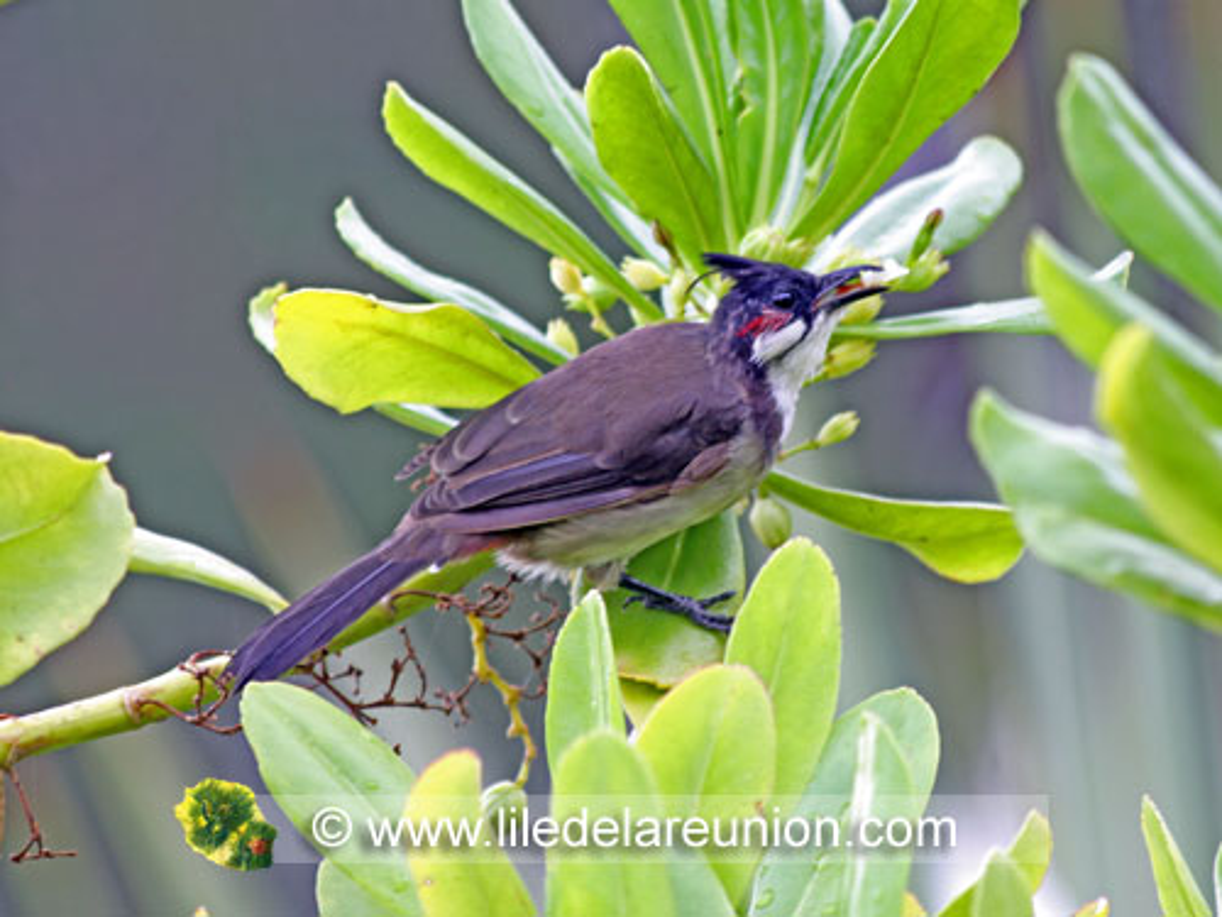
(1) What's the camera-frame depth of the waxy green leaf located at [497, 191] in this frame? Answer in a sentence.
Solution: That's 50.8 cm.
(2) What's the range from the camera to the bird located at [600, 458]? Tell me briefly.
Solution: Maybe 65.4 cm.
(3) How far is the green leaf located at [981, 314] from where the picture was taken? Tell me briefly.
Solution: Close to 49.6 cm.
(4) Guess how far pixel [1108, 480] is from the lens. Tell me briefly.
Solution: 29.9 cm from the camera.
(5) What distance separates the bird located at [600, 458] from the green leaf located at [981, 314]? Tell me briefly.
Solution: Close to 18.1 cm.
